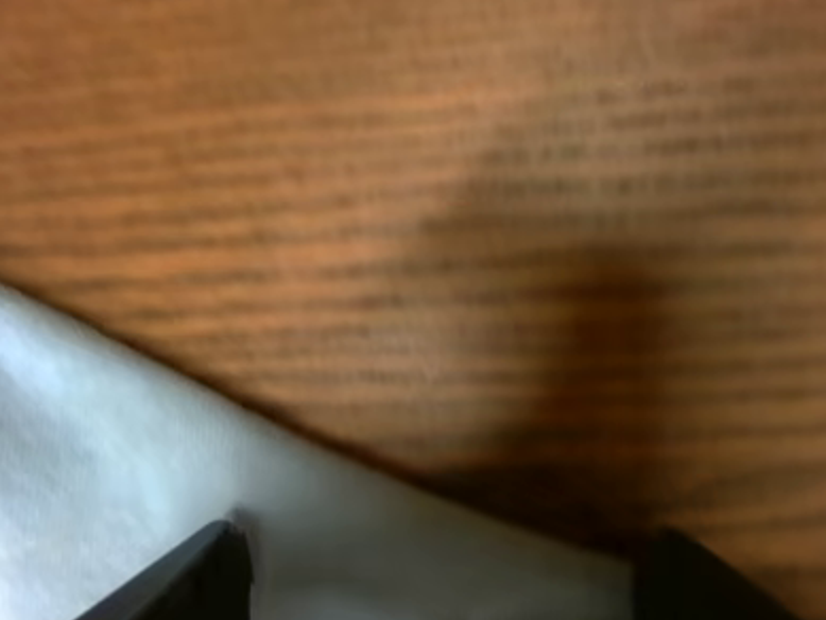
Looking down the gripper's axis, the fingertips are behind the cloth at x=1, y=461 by 2 centimetres.
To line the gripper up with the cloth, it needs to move 7 centimetres to the left.
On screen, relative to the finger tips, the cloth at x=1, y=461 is higher.
